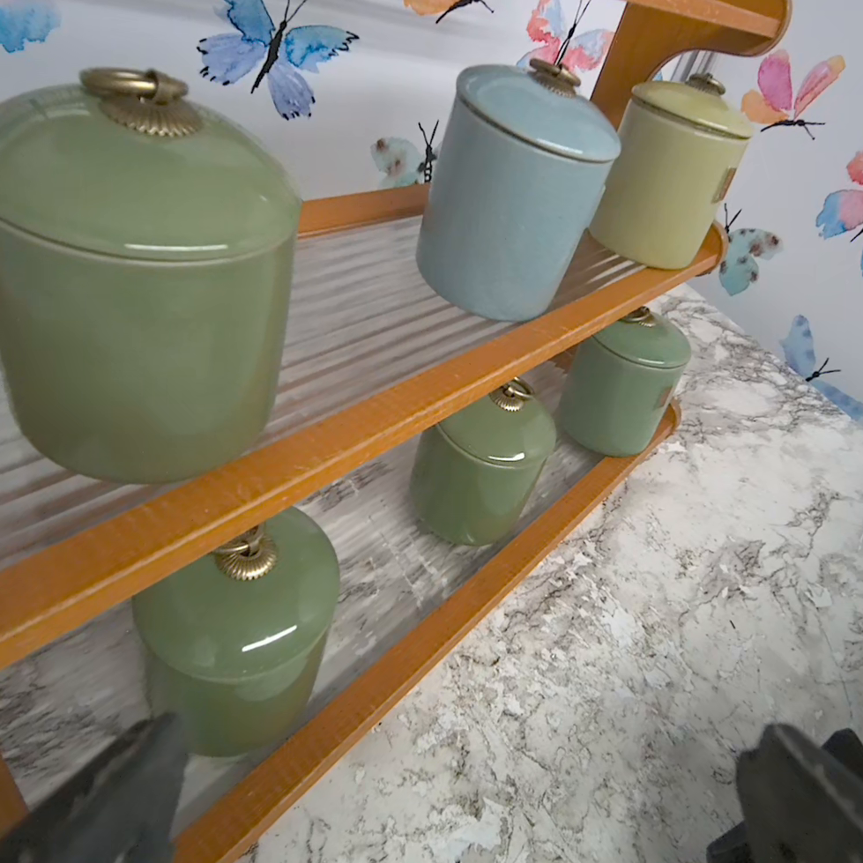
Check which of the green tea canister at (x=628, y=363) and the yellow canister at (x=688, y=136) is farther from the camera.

the green tea canister

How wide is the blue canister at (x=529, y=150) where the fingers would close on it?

3.0 in

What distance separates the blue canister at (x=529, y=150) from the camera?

9.5 in

